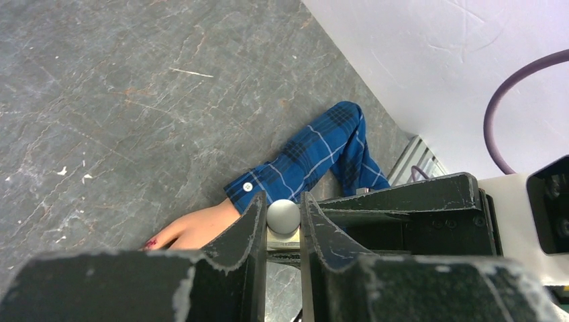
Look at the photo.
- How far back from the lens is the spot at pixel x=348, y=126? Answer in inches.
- Approx. 20.8 inches
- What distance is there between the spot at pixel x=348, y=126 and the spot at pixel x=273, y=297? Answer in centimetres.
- Approx. 31.2 centimetres
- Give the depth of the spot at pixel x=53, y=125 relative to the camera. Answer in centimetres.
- Approx. 34.4 centimetres
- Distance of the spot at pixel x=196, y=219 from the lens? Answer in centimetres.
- Approx. 36.8 centimetres
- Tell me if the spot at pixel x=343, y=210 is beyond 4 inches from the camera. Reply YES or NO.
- YES
